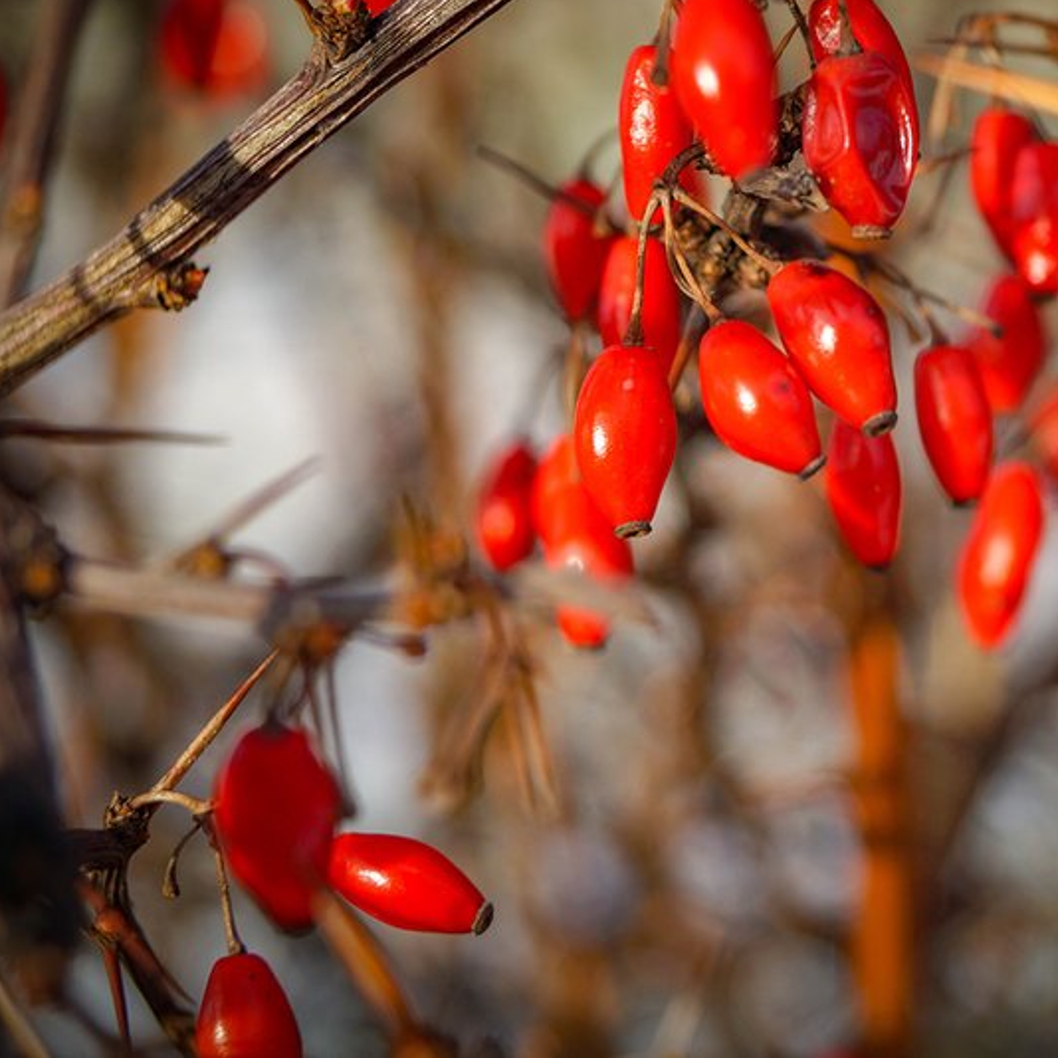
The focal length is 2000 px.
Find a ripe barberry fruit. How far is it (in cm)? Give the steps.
Pixel: (276, 821)
Edge pixels: (268, 722), (288, 932)
Apparent size = sqrt((288 - 268)^2 + (932 - 722)^2) = 211 px
Real size: about 1.0 cm
Distance = focal length * real size / apparent size = 2000 * 1.0 / 211 = 9.5 cm
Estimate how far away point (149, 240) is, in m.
0.093
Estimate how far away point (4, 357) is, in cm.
9.4
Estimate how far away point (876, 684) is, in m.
0.136
